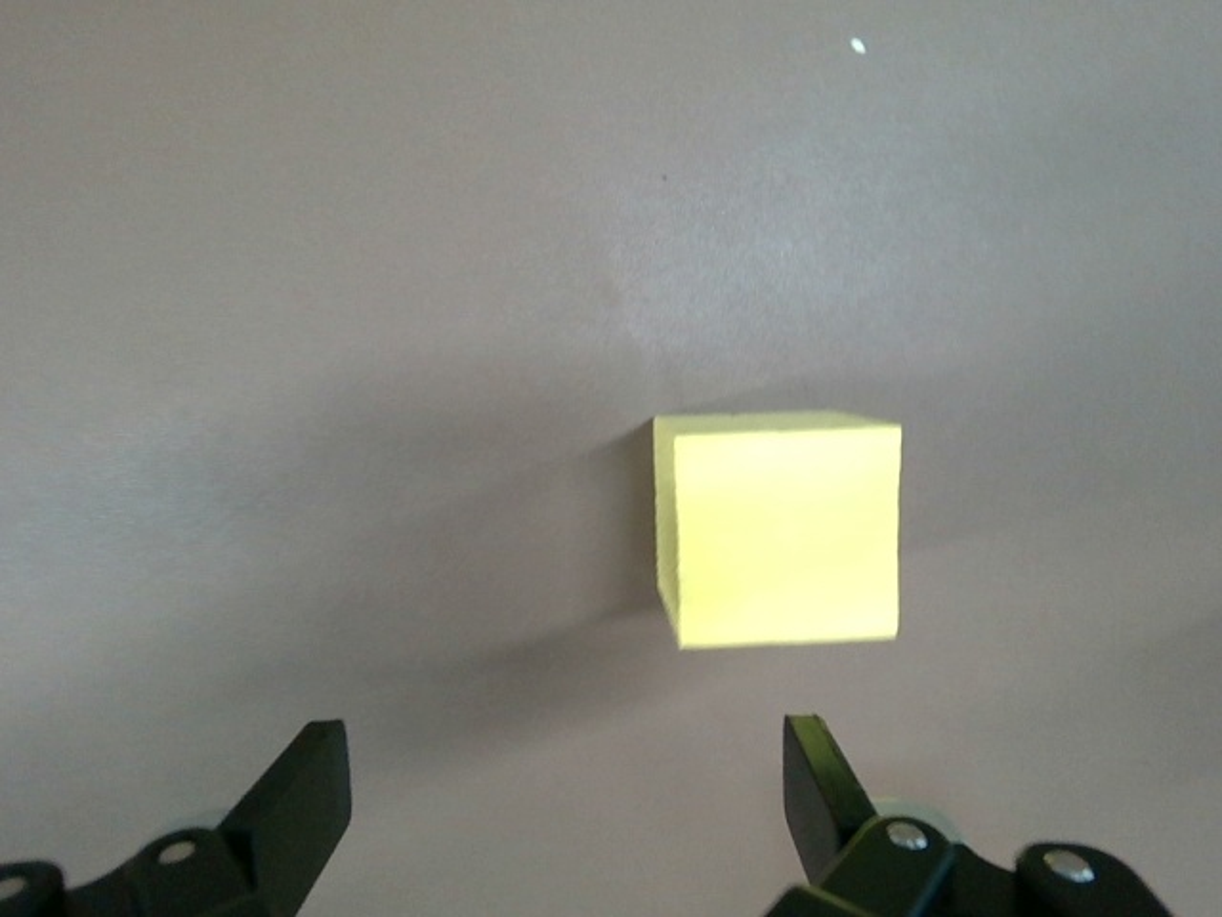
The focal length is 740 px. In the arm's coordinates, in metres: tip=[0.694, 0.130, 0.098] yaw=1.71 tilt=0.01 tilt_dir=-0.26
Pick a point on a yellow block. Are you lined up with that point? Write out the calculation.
Yellow block: pixel (778, 505)
Going straight down, the gripper lands at: (583, 593)
Offset right in the image ~ 0.056 m
Offset up in the image ~ 0.042 m
Image right, in the arm's axes = (cos(yaw), sin(yaw)) = (cos(1.71), sin(1.71)) = (-0.139, 0.990)
Image up, in the arm's axes = (-sin(yaw), cos(yaw)) = (-0.990, -0.139)
Move = offset right * image right + offset up * image up = 0.056 * (-0.139, 0.990) + 0.042 * (-0.990, -0.139) = (-0.049, 0.050) m
Goal = tip + move = (0.694, 0.130) + (-0.049, 0.050) = (0.645, 0.180) m
Distance to move = sqrt((-0.049)**2 + 0.050**2) = 0.070 m
Lined up (within 0.02 m)? 0.070 >= 0.02, so no
